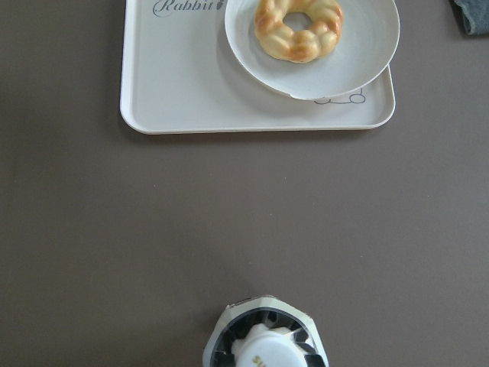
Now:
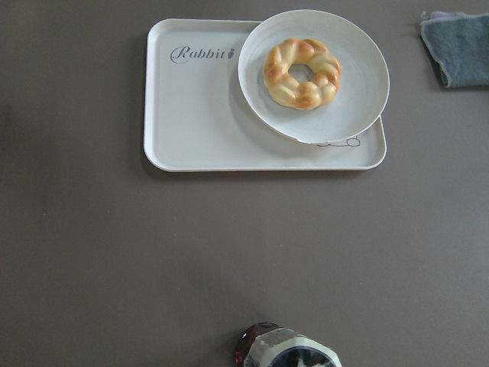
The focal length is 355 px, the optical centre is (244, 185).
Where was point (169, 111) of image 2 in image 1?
[150, 68]
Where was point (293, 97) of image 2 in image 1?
[287, 48]
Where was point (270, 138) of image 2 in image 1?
[262, 95]
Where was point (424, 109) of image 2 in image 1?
[441, 60]
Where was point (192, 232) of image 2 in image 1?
[174, 200]
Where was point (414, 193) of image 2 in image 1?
[427, 154]
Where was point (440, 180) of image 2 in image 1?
[459, 139]
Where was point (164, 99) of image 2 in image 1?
[145, 56]
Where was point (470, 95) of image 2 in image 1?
out of view
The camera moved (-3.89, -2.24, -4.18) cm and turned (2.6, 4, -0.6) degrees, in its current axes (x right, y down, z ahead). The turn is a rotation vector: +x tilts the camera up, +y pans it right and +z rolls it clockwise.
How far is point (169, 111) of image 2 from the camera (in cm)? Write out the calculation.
Match in image 1: (150, 68)
Lens distortion: small
Without the rotation = (150, 68) rotated by (-2.6, -4, 0.6) degrees = (126, 82)
Shift in x = 126 − 169 = -43 px
Pixels from centre = 126 − 244 = -118 px
Depth = (focal length × move right − pixels from centre × move ahead) ÷ shift = (355 × (-3.89) − (-118) × (-4.18)) ÷ (-43) = (-1380.95 − 493.24) ÷ (-43) = -1874.19 ÷ (-43) = 43.6 cm
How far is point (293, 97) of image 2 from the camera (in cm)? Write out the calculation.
Match in image 1: (287, 48)
Lens distortion: small
Without the rotation = (287, 48) rotated by (-2.6, -4, 0.6) degrees = (263, 67)
Shift in x = 263 − 293 = -30 px
Pixels from centre = 263 − 244 = 19 px
Depth = (focal length × move right − pixels from centre × move ahead) ÷ shift = (355 × (-3.89) − 19 × (-4.18)) ÷ (-30) = (-1380.95 − (-79.42)) ÷ (-30) = -1301.53 ÷ (-30) = 43.4 cm
